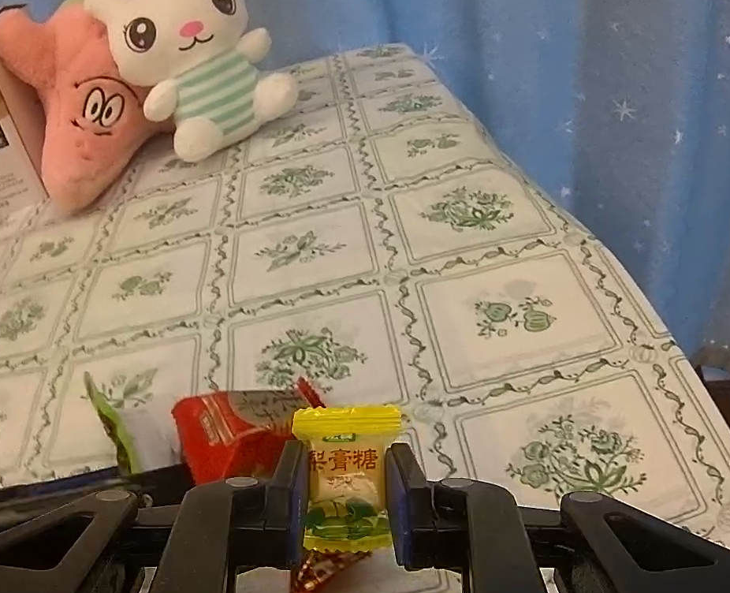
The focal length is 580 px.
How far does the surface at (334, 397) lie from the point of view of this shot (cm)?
about 26.3 cm

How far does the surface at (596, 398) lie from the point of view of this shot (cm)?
about 23.4 cm

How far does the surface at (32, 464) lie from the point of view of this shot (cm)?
about 25.9 cm

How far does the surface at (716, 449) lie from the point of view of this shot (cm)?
about 20.0 cm

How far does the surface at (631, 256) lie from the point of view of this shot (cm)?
about 80.7 cm

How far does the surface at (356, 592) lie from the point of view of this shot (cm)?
about 19.1 cm

